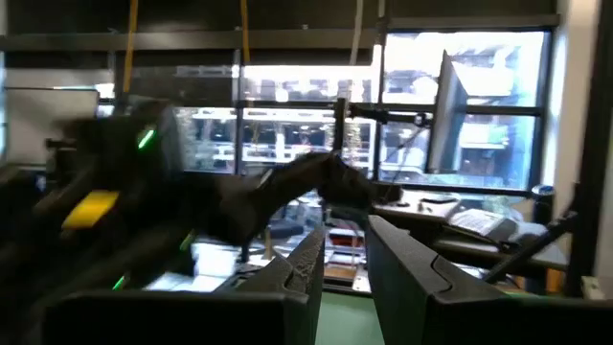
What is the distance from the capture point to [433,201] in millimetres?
1219

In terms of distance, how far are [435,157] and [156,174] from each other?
897 mm

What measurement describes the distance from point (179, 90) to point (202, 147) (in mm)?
687

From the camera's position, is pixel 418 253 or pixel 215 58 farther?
pixel 215 58

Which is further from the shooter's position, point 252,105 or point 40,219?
point 252,105

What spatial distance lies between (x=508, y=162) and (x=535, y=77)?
2.820 feet

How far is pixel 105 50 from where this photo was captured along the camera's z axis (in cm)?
347.4

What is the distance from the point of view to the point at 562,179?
2.702 metres

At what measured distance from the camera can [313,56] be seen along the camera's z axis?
325.1 cm

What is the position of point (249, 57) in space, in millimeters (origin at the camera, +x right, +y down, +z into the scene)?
(-647, -1282, 3345)

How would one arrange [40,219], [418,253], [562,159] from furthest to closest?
[562,159], [40,219], [418,253]

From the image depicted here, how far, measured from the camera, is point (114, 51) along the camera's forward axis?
3.462 m

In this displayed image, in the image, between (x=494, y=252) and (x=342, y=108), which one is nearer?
(x=494, y=252)

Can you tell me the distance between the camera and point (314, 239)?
84mm

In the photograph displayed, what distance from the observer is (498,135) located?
3.095 metres

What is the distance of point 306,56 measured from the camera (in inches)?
128.38

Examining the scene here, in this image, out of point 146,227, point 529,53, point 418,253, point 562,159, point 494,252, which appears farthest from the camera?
point 529,53

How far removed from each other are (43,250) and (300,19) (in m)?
3.448

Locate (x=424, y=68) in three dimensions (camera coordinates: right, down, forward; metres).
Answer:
(1.170, -1.086, 3.129)

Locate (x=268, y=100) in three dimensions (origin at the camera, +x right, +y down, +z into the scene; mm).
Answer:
(-442, -820, 3371)

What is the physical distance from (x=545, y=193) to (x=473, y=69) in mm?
1531

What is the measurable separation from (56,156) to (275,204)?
2.415m

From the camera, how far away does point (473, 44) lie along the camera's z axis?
3053 millimetres
